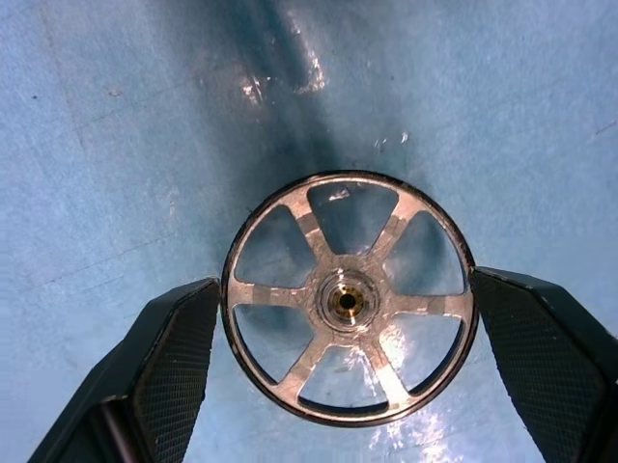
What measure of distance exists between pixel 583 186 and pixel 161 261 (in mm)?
159

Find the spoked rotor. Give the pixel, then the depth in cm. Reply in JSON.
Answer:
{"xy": [350, 301], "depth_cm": 10.9}

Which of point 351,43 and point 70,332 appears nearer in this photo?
point 351,43

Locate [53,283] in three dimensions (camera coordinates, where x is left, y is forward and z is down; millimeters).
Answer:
(102, 147, 17)

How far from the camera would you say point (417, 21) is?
12.0 centimetres

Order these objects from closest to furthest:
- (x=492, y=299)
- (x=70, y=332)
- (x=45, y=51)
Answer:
(x=492, y=299), (x=45, y=51), (x=70, y=332)

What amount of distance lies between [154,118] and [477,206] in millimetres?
119

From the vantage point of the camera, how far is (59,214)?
138mm

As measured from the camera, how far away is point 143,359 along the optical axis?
0.212 feet

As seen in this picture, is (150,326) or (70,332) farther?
(70,332)

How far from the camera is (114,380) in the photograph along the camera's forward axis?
0.201ft

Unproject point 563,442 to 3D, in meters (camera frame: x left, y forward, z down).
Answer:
(-0.045, 0.068, 0.036)

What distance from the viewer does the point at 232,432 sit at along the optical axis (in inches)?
6.65

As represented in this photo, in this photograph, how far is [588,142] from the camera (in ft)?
0.44

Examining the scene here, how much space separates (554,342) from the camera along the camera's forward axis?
0.07 metres

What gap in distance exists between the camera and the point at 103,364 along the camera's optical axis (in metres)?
0.07

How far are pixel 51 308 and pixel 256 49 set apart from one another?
12.7 centimetres

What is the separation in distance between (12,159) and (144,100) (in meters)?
0.05
